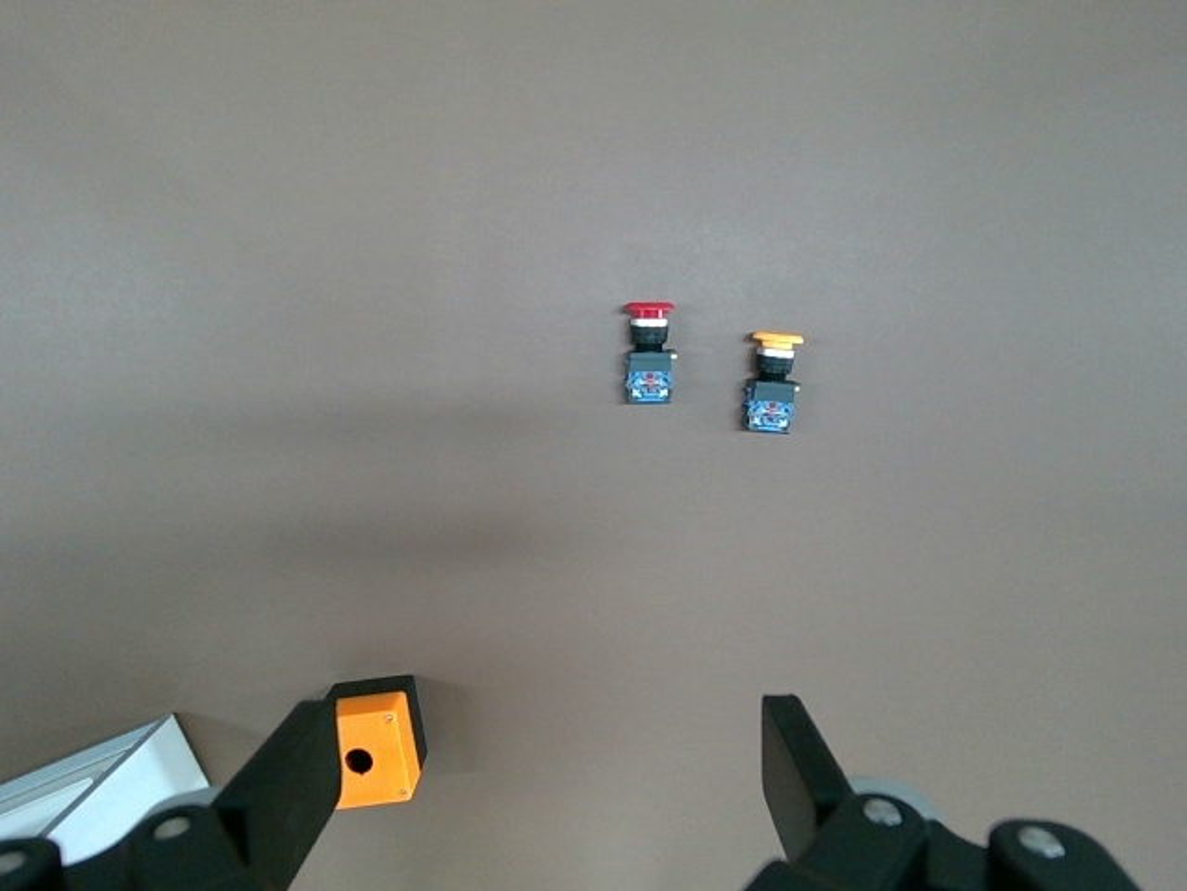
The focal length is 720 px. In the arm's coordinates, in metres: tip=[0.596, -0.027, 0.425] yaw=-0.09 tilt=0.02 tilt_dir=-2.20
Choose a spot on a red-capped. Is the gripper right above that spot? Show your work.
Red-capped: at (644, 307)
Spot straight below the gripper: (584, 452)
Error right in the image ≈ 0.047 m
Error up in the image ≈ 0.114 m
Image right, in the arm's axes = (cos(yaw), sin(yaw)) = (cos(-0.09), sin(-0.09)) = (0.996, -0.090)
Image up, in the arm's axes = (-sin(yaw), cos(yaw)) = (0.090, 0.996)
Move = error right × image right + error up × image up = 0.047 × (0.996, -0.090) + 0.114 × (0.090, 0.996) = (0.057, 0.109) m
Target = tip + move = (0.596, -0.027) + (0.057, 0.109) = (0.653, 0.082) m
Length of the move = √(0.057² + 0.109²) = 0.123 m
Lined up (within 0.02 m)? 0.123 ≥ 0.02, so no
